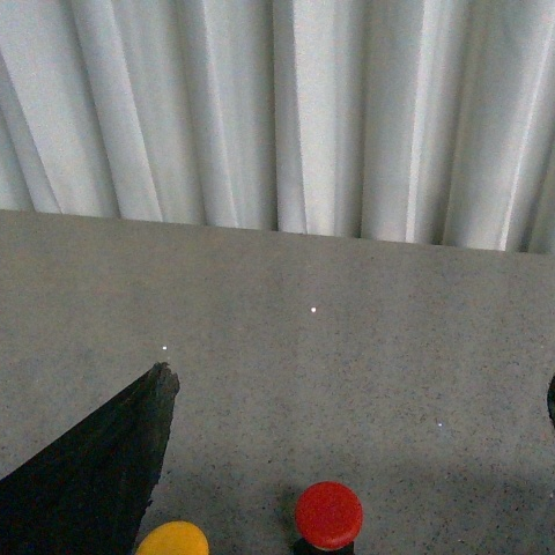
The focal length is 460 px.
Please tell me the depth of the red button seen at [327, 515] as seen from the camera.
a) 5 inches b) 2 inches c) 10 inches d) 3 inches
c)
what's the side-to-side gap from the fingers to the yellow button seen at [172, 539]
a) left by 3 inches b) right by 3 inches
a)
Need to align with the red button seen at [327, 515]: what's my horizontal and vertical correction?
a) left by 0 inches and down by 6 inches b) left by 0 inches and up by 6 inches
a)
